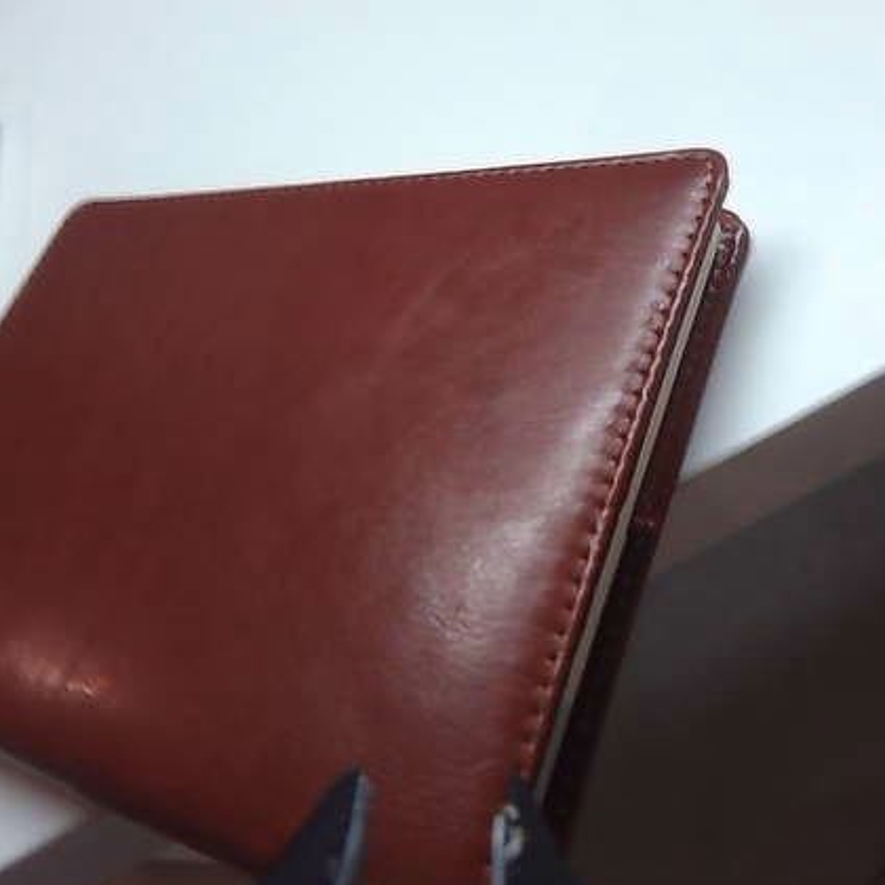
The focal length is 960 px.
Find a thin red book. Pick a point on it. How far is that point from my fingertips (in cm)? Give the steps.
Where the fingertips would meet: at (426, 774), depth ≈ 9.6 cm
Thin red book: at (317, 510), depth ≈ 18.5 cm
Ahead = object depth - fingertip depth = 18.5 - 9.6 = 8.9 cm
Right of the fingertips ≈ -2.9 cm
Down from the fingertips ≈ -1.6 cm
Distance = sqrt(ahead^2 + right^2 + down^2) = sqrt(8.9^2 + (-2.9)^2 + (-1.6)^2) = 9.5 cm
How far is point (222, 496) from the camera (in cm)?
20.0
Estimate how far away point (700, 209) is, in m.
0.185
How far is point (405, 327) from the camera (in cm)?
20.3
